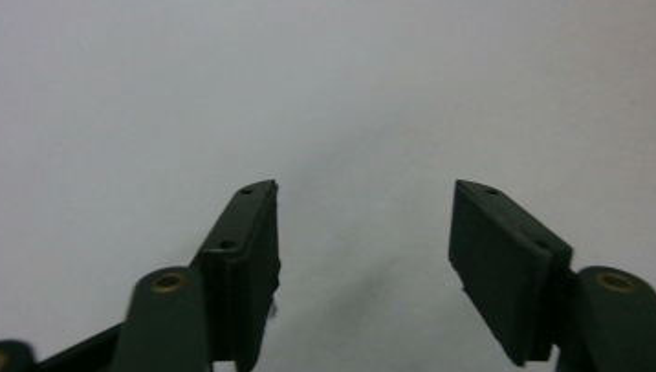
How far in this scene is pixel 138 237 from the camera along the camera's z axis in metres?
0.169

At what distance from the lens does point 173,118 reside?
197 mm

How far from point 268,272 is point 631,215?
0.437 ft

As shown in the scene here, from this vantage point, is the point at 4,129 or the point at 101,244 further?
the point at 4,129

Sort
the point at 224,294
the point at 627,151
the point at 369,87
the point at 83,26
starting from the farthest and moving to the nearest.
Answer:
the point at 83,26
the point at 369,87
the point at 627,151
the point at 224,294

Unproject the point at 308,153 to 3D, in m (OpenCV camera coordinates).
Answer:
(-0.008, -0.014, 0.175)

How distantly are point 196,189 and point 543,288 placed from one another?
14.4 centimetres

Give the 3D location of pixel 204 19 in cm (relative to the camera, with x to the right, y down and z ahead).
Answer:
(-7.1, -9.6, 22.8)

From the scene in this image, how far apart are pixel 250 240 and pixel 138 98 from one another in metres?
0.166

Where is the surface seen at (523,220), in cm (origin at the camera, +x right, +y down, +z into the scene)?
(3.9, 0.7, 7.9)

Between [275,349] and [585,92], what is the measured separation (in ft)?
0.536

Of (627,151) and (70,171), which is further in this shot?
(70,171)

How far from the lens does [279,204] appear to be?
16.6 centimetres

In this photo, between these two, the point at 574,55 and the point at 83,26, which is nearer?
the point at 574,55

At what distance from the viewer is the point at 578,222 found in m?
0.142

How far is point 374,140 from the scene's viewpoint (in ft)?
0.568

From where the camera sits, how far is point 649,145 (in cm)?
15.1

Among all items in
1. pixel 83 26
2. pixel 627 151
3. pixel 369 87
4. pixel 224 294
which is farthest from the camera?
pixel 83 26

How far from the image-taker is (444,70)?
0.608ft

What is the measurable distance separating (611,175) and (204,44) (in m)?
0.202

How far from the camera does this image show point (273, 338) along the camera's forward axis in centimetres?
14.1

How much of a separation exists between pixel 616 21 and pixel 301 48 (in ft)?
0.495

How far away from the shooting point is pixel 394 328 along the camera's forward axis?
13.5 centimetres
